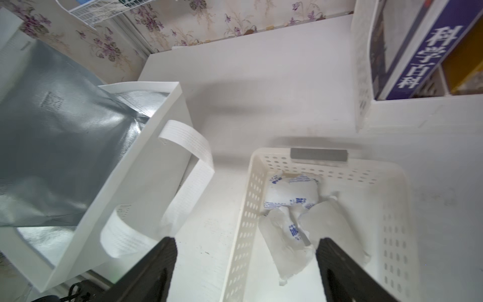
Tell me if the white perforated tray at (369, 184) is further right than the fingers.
yes
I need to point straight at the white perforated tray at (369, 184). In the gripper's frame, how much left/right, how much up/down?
right by 8.1 inches / down by 3.2 inches
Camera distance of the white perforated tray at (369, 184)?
roughly 10.9 inches
